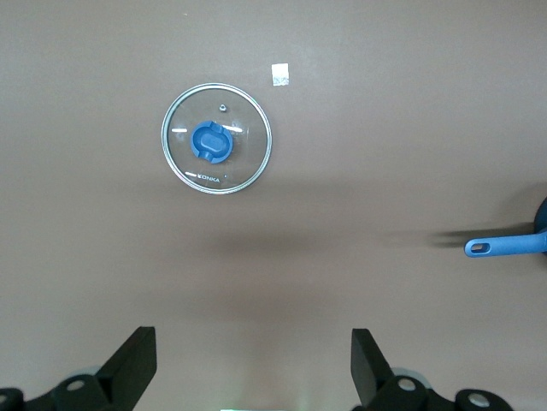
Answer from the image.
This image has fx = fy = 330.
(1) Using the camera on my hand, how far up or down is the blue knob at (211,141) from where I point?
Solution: 0.132 m up.
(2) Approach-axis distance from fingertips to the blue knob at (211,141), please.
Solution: 0.328 m.
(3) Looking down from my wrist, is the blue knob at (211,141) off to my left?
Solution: Yep.
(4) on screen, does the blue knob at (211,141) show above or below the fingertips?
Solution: Above.
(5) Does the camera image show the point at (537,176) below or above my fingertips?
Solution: Above.
